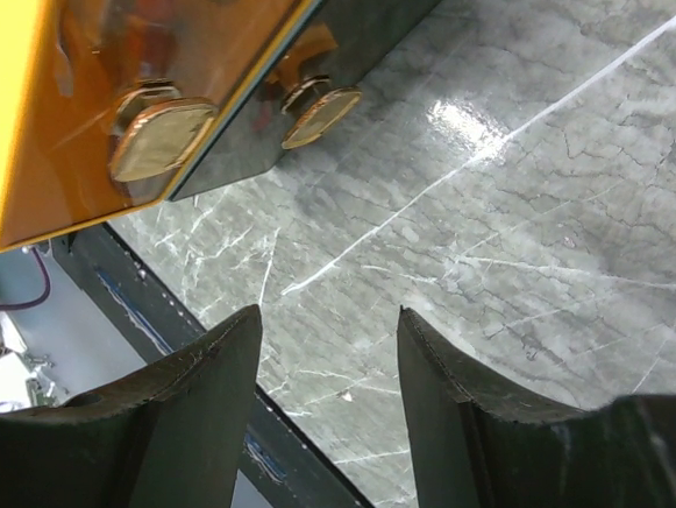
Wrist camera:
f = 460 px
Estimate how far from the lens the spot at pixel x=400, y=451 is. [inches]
11.6in
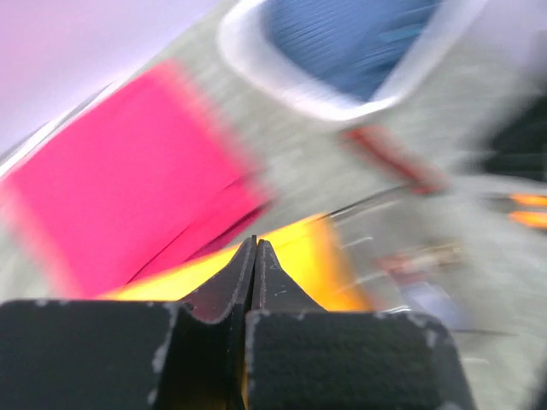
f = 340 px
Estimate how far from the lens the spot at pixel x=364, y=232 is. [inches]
18.2in
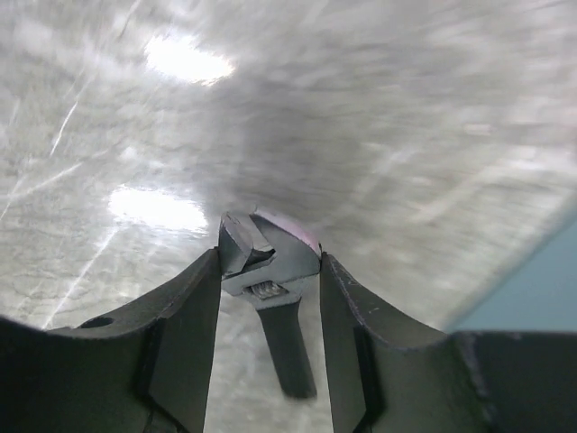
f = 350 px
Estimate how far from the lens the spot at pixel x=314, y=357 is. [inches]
10.0in
